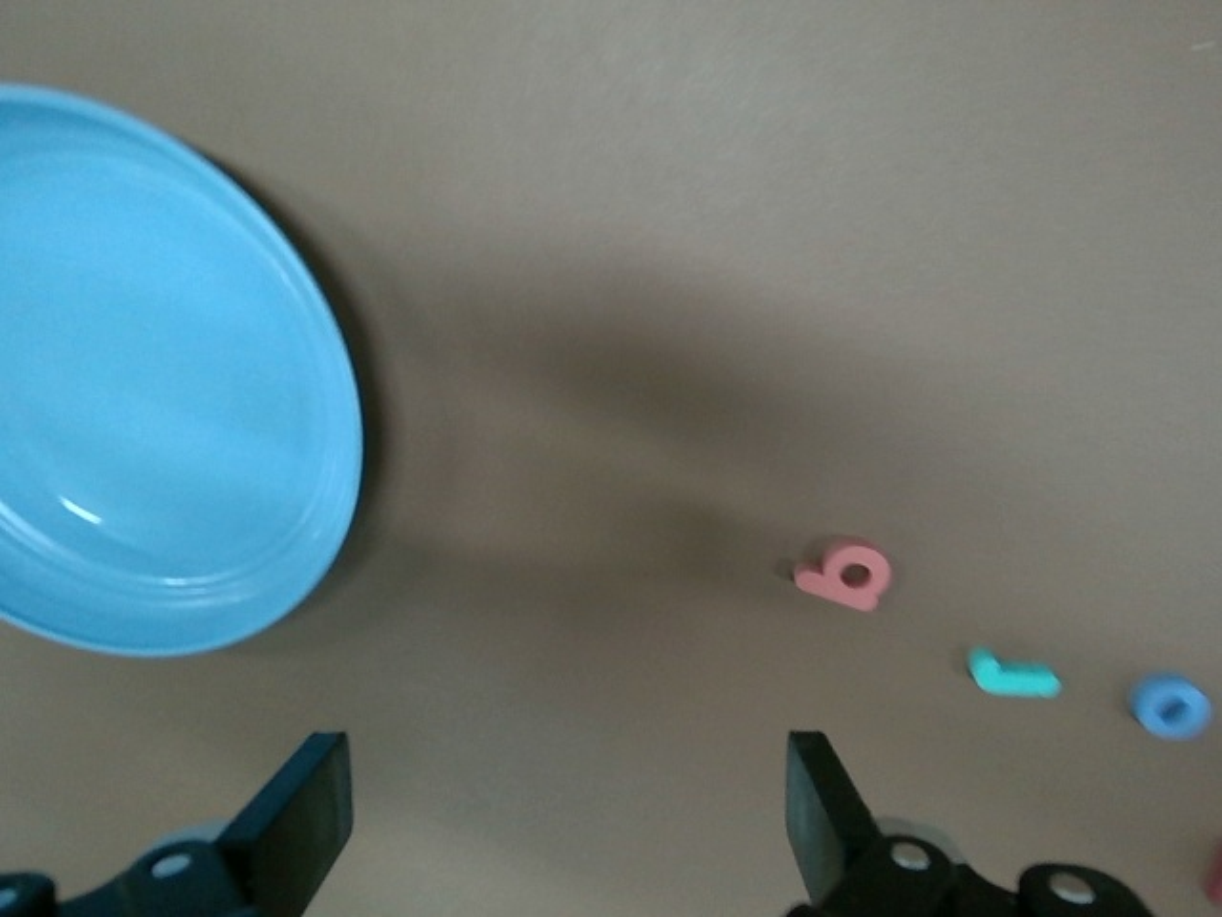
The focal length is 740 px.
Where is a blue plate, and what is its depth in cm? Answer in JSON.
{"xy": [163, 381], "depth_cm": 27.0}
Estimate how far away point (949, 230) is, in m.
0.242
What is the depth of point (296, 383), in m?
0.262
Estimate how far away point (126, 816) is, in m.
0.348
